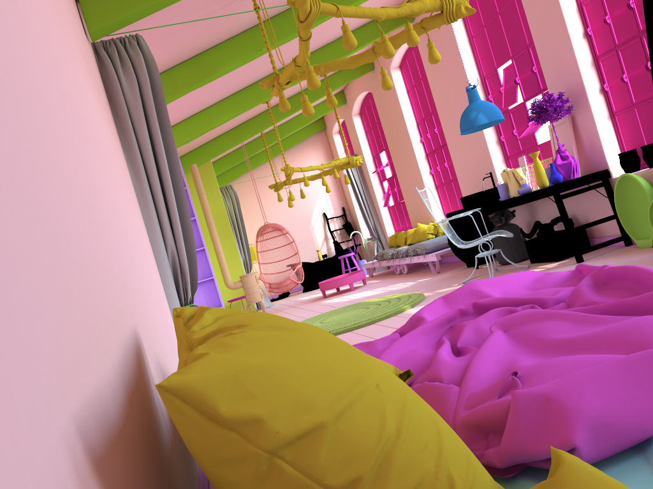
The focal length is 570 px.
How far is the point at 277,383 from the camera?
0.91m

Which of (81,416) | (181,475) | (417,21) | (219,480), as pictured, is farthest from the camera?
(417,21)

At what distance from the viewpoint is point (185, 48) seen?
218 inches

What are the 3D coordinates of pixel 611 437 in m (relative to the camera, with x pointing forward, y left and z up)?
(1.23, -0.62, -0.41)

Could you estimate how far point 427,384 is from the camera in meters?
1.72

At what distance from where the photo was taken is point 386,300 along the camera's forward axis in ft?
22.2

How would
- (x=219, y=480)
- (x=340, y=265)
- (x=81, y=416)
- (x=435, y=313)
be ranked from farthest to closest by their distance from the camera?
1. (x=340, y=265)
2. (x=435, y=313)
3. (x=219, y=480)
4. (x=81, y=416)

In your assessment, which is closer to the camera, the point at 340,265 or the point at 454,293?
the point at 454,293

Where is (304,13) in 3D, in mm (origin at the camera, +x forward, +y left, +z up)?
(3772, 147, 1585)

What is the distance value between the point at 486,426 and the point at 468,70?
719cm

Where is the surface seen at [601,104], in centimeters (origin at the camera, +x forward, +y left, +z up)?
(582, -282, 151)

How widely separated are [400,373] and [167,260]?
2486mm

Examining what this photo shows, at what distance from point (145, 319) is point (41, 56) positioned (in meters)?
0.97

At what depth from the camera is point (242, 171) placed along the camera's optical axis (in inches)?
551

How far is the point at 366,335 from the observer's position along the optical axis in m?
5.11

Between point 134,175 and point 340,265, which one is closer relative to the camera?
point 134,175

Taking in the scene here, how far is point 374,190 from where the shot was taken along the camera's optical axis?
1257 cm

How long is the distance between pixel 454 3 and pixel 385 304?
3.28m

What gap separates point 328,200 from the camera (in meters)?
14.6

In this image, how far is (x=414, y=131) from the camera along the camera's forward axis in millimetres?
10064

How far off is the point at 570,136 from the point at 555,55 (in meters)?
0.89

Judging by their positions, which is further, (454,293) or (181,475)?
(454,293)

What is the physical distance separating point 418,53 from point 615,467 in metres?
8.97
